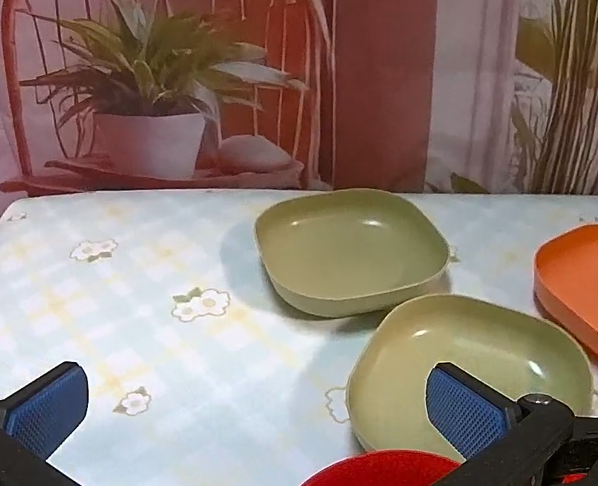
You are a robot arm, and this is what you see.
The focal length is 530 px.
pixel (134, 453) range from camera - 29cm
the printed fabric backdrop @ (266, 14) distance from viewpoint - 52cm
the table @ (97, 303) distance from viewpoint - 40cm
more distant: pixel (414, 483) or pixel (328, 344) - Pixel (328, 344)
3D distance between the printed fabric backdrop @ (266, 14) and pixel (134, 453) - 44cm
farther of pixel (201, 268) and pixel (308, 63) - Pixel (308, 63)
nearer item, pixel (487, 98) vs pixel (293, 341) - Pixel (293, 341)
